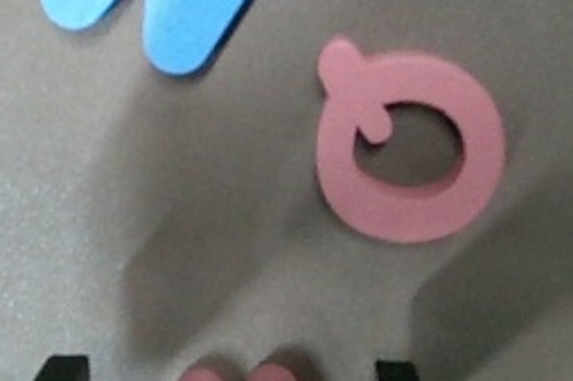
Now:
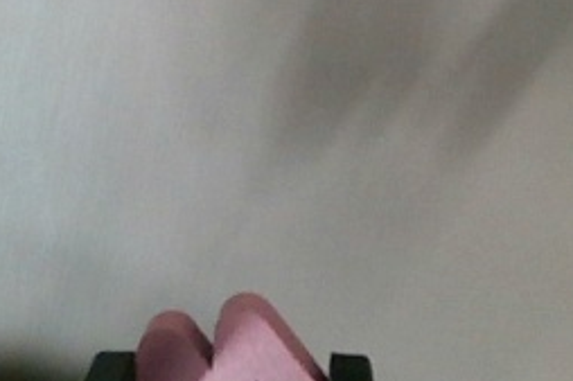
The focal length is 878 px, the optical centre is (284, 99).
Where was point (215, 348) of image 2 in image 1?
moved
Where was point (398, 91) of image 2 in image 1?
out of view
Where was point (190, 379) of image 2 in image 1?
moved
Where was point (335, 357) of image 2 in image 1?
on the gripper
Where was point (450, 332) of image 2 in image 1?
out of view
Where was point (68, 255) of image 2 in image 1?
out of view
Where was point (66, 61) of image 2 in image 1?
out of view
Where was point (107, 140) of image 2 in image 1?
out of view
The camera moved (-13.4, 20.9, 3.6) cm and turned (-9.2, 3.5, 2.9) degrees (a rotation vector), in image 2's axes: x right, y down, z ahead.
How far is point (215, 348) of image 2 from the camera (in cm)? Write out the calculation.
Same point in image 1: it moved, so can't triangulate
Estimated depth ≈ 14.8 cm
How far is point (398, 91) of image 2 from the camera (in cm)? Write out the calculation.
Same point in image 1: out of view, so can't triangulate
Estimated depth ≈ 21.0 cm
